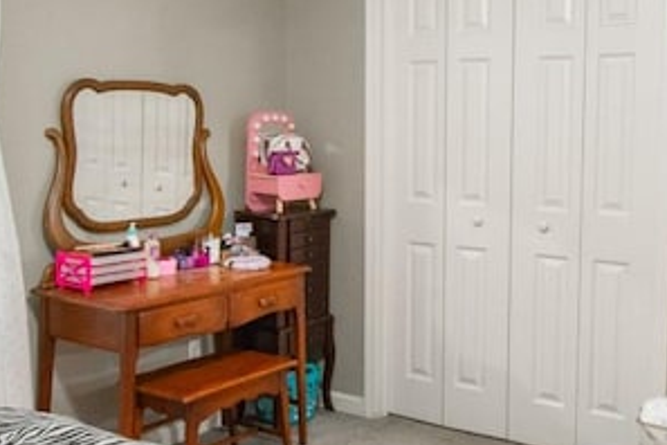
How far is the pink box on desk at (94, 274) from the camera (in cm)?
286.7
